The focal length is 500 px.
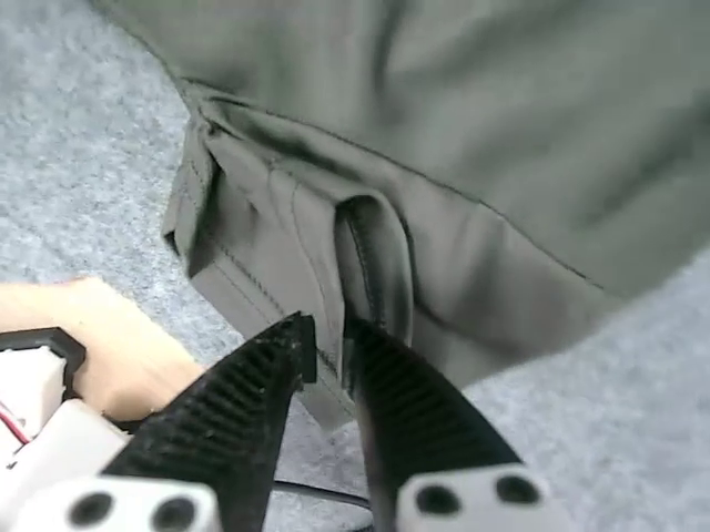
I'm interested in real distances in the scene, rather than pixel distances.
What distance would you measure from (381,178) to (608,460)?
149 mm

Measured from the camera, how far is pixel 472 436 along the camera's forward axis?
8.9 cm

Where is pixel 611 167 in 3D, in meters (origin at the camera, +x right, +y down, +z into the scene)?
(0.072, -0.025, 0.138)

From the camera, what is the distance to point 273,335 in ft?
0.397

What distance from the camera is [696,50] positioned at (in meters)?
0.124

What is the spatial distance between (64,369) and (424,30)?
175mm

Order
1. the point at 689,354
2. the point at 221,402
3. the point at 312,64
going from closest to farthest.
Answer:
1. the point at 221,402
2. the point at 312,64
3. the point at 689,354

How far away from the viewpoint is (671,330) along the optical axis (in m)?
0.167

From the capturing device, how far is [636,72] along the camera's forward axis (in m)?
0.129

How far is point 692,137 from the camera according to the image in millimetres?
133

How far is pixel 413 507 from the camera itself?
0.073 meters

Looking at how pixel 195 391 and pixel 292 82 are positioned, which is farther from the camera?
pixel 292 82

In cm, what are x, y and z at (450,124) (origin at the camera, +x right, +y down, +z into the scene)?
(2.8, -3.7, 13.8)

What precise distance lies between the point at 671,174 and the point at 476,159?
2.07 inches

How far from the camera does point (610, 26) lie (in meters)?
0.125

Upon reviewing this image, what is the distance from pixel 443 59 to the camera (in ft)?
0.433

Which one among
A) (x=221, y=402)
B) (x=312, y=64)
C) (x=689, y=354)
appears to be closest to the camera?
(x=221, y=402)

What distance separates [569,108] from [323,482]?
17.6 centimetres

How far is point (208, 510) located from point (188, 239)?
0.095 meters

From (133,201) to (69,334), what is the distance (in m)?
0.069

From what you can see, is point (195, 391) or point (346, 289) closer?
point (195, 391)

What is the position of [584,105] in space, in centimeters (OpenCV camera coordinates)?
(6.2, -4.0, 13.4)
